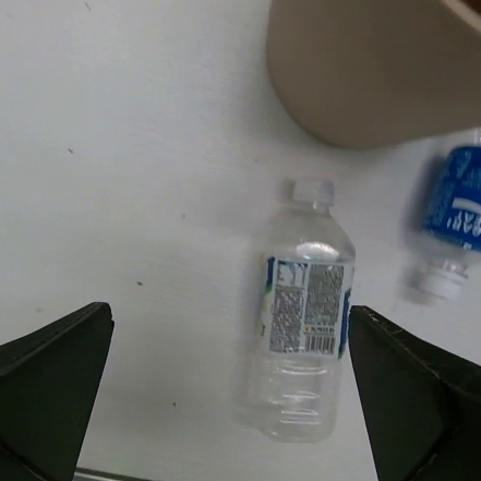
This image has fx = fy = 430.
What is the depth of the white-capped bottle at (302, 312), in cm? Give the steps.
Real size ≈ 19.7 cm
Opposite edges: (289, 441), (317, 181)
Size in pixels = √((317 - 289)² + (441 - 181)²) = 262 px
Depth = focal length · real size / size in pixels = 430 · 19.7 / 262 = 32.3 cm
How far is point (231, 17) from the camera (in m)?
0.334
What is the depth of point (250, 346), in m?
0.371
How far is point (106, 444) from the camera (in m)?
0.376
